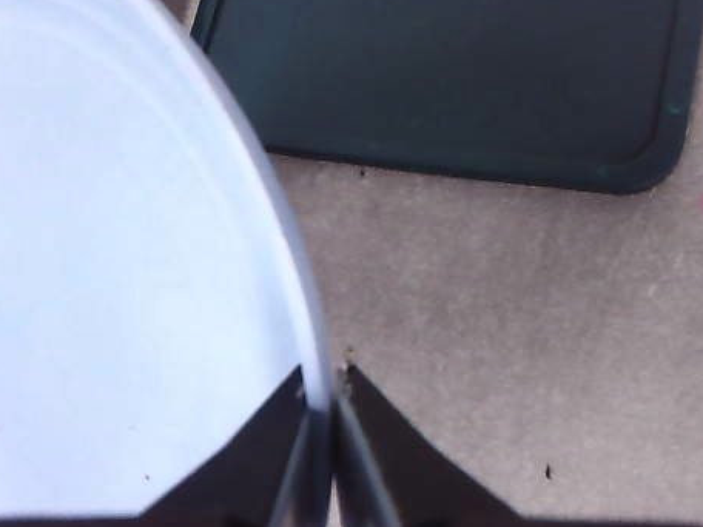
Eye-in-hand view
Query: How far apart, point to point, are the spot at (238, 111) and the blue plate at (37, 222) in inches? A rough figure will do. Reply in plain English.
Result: Roughly 3in.
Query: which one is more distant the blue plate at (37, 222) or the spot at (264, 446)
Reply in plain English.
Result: I'd go with the blue plate at (37, 222).
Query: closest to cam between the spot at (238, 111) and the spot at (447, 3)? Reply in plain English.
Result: The spot at (238, 111) sits closer.
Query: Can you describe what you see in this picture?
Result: My dark gripper fingers are at the rim of a large, round, pale bluish-white dish on a greyish-brown surface scattered with a few small specks, with a dark green, tray-like item with rounded corners beyond it.
